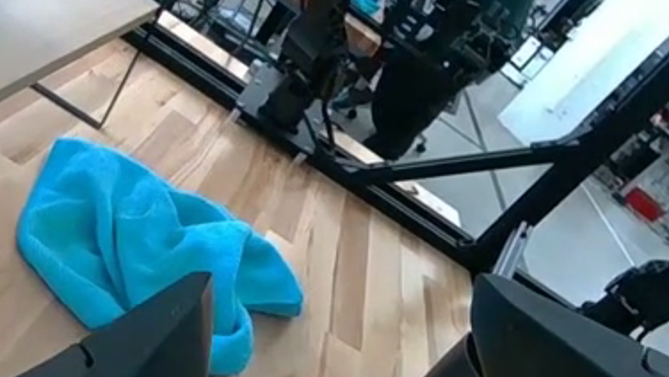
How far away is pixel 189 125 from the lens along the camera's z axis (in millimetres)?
702

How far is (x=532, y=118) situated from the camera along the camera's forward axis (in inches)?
202.96

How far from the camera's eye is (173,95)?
0.733 meters

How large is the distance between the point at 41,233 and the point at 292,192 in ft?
1.161

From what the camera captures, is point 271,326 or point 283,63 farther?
point 283,63

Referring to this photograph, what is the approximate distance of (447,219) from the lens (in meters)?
0.912

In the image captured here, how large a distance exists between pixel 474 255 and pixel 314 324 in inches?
15.27

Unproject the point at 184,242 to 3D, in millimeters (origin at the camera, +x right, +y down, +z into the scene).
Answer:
(-116, 42, 437)

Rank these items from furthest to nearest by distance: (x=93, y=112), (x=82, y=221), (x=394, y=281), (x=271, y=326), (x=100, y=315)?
(x=394, y=281)
(x=93, y=112)
(x=271, y=326)
(x=82, y=221)
(x=100, y=315)

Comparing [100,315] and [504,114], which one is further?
[504,114]

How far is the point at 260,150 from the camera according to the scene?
0.768 meters

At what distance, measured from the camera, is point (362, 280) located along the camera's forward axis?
0.673m

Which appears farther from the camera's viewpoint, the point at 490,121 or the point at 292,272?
the point at 490,121

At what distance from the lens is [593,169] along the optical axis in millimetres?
785

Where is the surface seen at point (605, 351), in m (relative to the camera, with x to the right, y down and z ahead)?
(0.035, 0.021, 0.075)

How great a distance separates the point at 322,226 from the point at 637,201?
5.248 meters

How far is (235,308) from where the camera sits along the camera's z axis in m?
0.441

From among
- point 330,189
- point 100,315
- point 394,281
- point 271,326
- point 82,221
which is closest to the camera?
point 100,315

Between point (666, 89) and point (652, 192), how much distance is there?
16.726 ft

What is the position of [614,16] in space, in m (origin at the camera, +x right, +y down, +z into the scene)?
(2.263, -1.391, 4.817)

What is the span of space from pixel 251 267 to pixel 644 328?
66.4cm

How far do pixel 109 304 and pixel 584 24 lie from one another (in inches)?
207.94

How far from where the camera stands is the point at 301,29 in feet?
2.468
